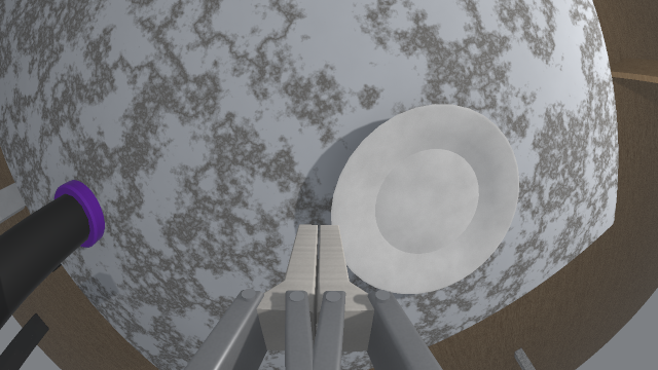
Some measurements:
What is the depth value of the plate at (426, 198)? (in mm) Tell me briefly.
Along the camera's viewing axis, the plate at (426, 198) is 268 mm out.
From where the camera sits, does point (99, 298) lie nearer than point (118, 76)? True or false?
false
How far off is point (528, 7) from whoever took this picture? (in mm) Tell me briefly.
The depth of point (528, 7) is 202 mm.
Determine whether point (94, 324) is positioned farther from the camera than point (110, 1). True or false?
true
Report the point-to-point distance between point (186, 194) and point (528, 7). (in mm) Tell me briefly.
distance from point (186, 194) to point (528, 7) is roughly 427 mm
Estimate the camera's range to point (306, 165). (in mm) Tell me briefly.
The depth of point (306, 165) is 255 mm.
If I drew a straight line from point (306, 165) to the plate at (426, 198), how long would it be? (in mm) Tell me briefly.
The real-world distance between point (306, 165) and the plate at (426, 198) is approximately 124 mm.
